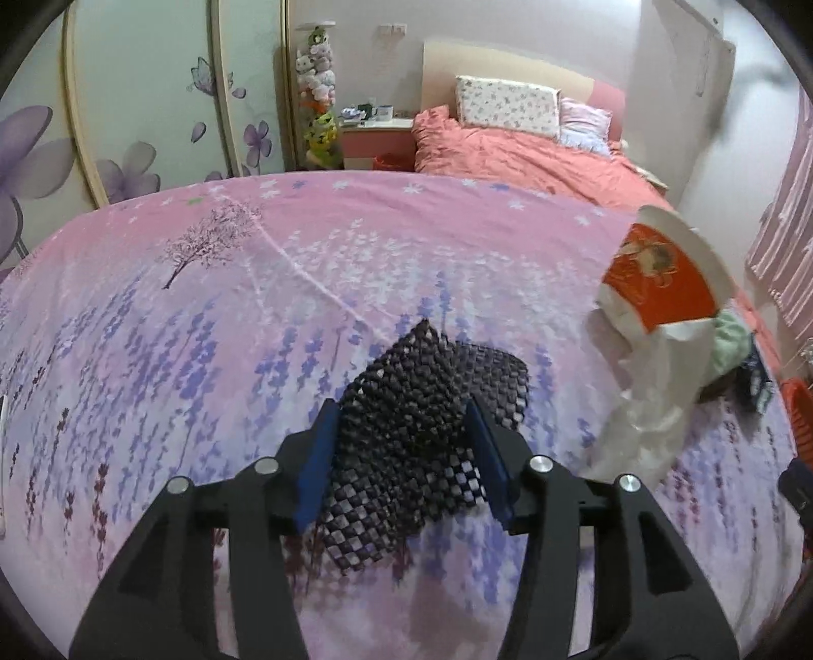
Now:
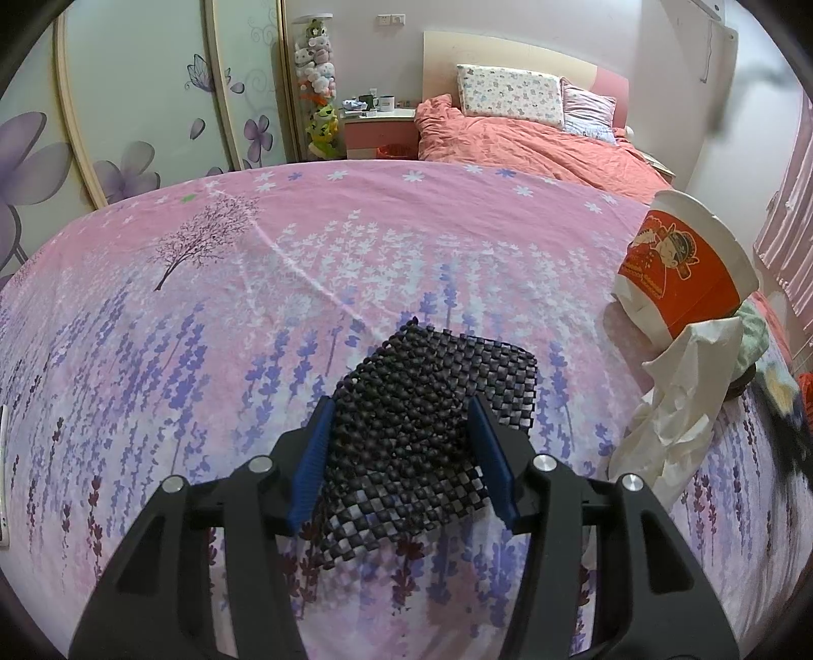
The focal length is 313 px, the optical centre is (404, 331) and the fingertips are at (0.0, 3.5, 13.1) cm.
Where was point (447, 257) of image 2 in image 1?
[443, 265]
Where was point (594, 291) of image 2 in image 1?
[580, 298]
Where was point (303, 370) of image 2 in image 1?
[310, 365]
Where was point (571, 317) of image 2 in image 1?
[557, 322]
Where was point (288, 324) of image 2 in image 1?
[295, 323]
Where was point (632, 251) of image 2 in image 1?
[615, 261]
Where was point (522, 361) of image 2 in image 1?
[513, 364]
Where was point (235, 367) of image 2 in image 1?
[245, 361]
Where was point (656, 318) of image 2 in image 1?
[636, 322]
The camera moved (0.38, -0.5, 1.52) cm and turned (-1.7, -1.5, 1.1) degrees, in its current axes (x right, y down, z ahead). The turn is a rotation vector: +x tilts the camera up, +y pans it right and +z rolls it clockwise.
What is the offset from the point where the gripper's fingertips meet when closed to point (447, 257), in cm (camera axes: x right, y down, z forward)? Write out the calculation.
In image 1: (443, 265)
Lens distortion: small
Without the rotation = (443, 265) rotated by (1.7, 1.5, -1.1) degrees = (450, 254)
Parallax in x = 450 - 447 = 3 px, too small to triangulate
Depth ~ 19.7 cm
Right of the camera ~ 2.8 cm
Down from the camera ~ -4.8 cm
Offset = (right, down, depth) - fingertips = (2.8, -4.8, 19.7) - (0.0, 3.5, 13.1) = (2.8, -8.3, 6.6) cm
Between the fingers? no
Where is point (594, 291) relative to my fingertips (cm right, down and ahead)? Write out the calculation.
In image 1: (580, 298)
Lens distortion: too large to triangulate
Depth ~ 18.2 cm
Right of the camera ~ 12.8 cm
Down from the camera ~ -2.7 cm
Offset = (right, down, depth) - fingertips = (12.8, -2.7, 18.2) - (0.0, 3.5, 13.1) = (12.8, -6.2, 5.1) cm
Between the fingers? no
